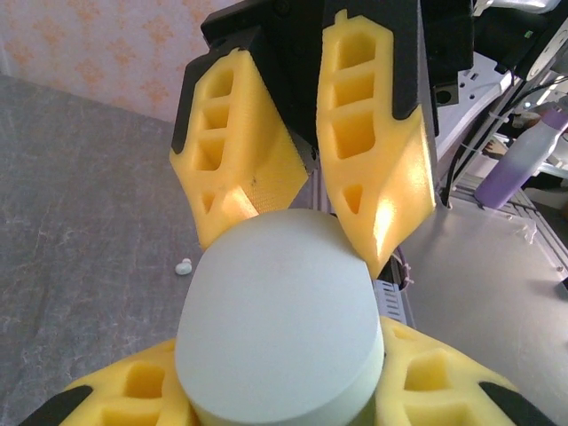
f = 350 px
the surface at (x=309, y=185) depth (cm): 69.7
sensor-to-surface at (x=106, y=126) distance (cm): 66.2
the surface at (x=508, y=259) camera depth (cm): 69.6
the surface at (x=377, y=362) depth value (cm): 6.8
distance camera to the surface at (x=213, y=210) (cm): 9.4
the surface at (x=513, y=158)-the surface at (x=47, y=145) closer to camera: surface at (x=47, y=145)
